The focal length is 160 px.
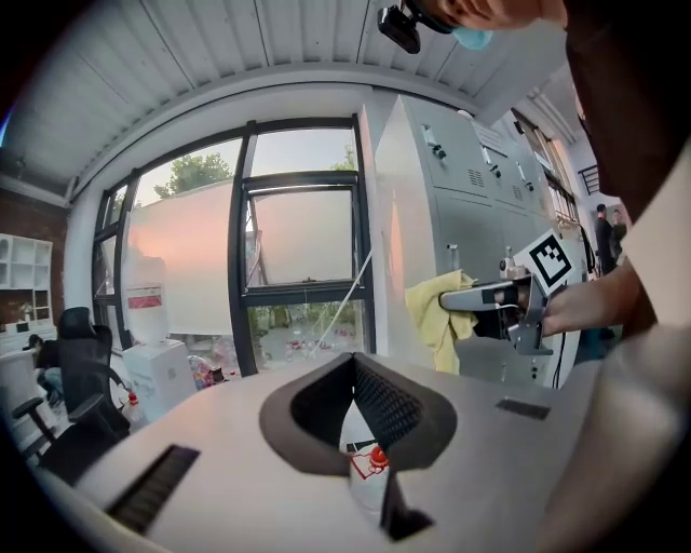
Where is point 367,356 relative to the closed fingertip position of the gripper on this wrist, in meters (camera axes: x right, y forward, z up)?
(0.004, -0.011, 0.000)

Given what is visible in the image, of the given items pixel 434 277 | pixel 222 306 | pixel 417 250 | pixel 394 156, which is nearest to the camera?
pixel 434 277

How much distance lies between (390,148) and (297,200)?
2.743 feet

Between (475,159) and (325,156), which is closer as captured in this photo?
(475,159)

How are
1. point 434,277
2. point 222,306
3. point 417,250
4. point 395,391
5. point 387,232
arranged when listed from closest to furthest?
point 395,391, point 434,277, point 417,250, point 387,232, point 222,306

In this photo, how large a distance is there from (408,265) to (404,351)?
359mm

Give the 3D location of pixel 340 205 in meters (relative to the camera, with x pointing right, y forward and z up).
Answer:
(-0.071, 1.244, 0.553)

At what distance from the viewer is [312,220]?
123.0 cm

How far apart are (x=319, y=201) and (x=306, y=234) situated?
28.9 cm

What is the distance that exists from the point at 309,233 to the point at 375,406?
4.166ft

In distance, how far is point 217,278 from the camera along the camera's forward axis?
1048 mm

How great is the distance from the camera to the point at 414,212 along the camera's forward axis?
1.643ft

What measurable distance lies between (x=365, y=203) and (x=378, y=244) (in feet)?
1.230

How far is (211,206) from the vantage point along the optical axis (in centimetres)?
103.5

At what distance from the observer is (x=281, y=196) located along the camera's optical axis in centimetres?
117.5

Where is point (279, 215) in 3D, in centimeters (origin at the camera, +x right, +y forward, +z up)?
(-55.8, 118.9, 47.0)

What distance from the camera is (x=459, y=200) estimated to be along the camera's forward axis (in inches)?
17.29

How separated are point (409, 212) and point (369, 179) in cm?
61.7

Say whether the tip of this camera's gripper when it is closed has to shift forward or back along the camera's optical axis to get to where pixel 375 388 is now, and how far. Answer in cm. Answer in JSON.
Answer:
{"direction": "back", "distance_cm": 3.1}

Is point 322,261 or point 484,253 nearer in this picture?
point 484,253

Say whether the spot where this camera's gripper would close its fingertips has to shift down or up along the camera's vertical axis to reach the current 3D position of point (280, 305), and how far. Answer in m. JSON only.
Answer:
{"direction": "down", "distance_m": 0.151}

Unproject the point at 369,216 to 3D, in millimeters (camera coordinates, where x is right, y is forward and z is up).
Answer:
(136, 1055, 391)

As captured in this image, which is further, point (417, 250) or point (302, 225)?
point (302, 225)

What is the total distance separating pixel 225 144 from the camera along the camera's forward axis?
41.68 inches

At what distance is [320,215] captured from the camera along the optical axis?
1233mm

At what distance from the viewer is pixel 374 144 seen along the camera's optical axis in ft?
2.806

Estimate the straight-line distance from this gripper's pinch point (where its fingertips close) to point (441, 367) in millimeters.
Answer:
193
